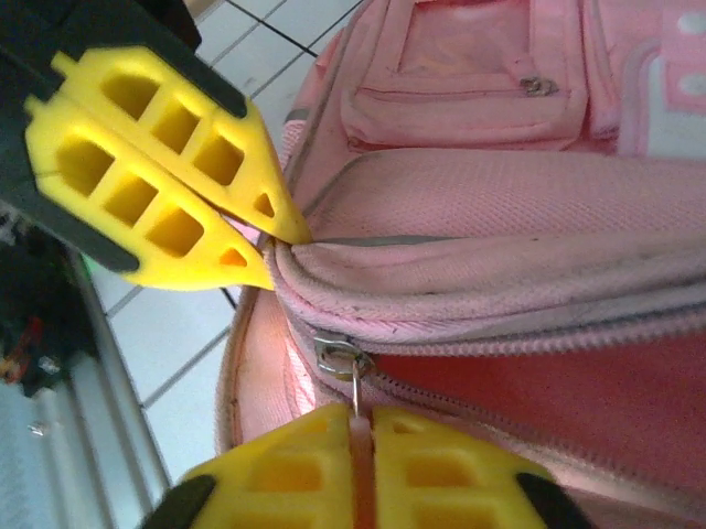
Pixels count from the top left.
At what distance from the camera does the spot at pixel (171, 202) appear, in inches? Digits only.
4.0
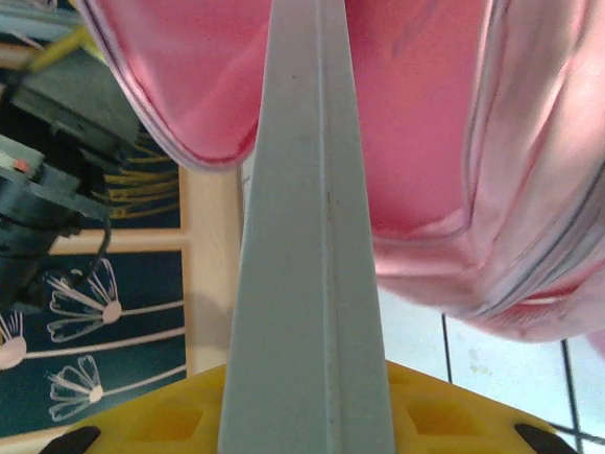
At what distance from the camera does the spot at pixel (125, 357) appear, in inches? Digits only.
30.1
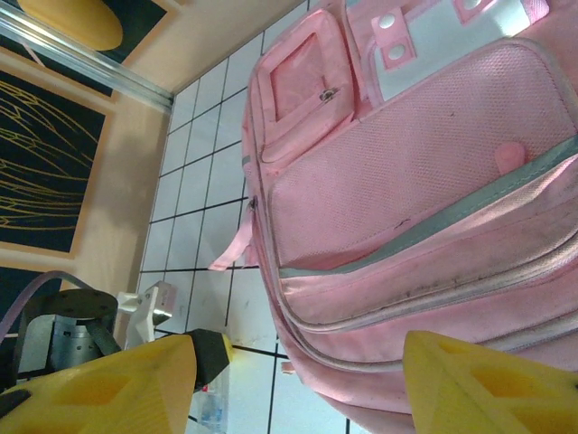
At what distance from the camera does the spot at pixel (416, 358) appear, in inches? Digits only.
3.3
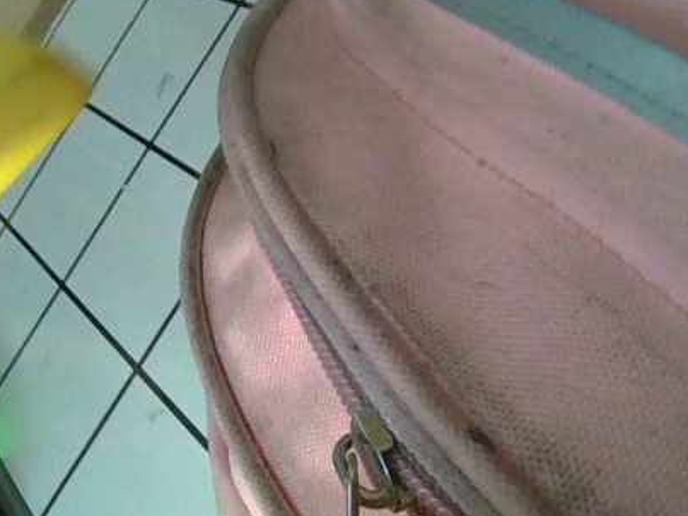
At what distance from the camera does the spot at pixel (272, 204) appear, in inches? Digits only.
4.1
